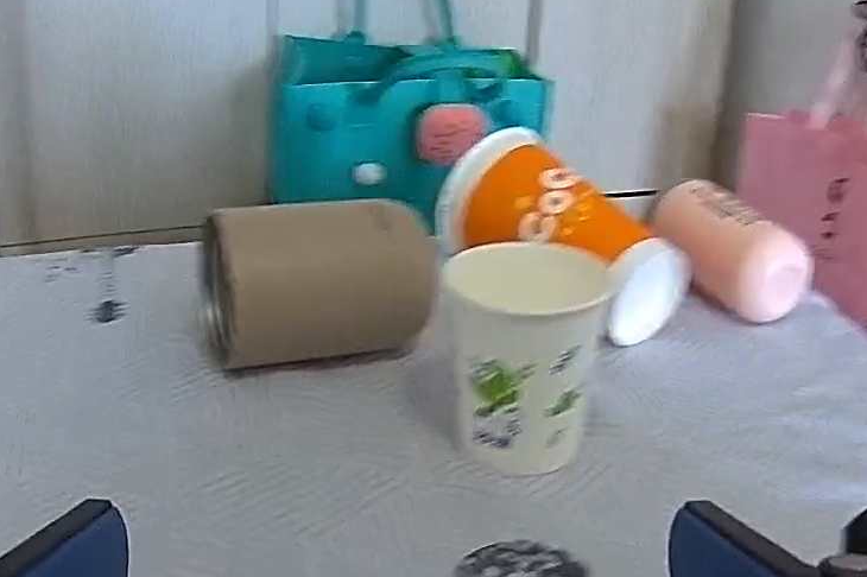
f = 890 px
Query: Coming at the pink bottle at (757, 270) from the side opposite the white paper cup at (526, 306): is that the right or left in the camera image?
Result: right
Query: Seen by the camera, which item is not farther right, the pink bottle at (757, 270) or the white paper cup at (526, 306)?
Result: the white paper cup
